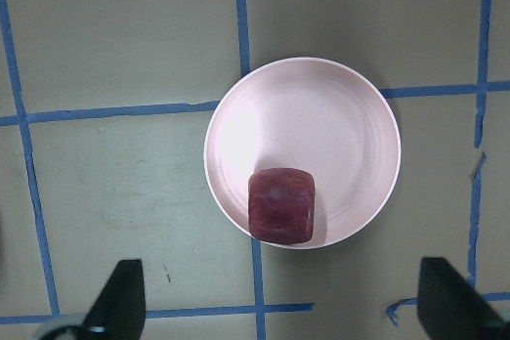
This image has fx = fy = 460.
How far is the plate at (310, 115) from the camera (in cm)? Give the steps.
Real size ≈ 19.5 cm
Edge pixels: (204, 153), (400, 153)
Apparent size = 400 - 204 = 196 px
Depth = focal length * real size / apparent size = 460 * 19.5 / 196 = 45.8 cm
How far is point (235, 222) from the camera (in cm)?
47.3
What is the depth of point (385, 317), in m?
0.53
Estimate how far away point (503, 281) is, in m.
0.51
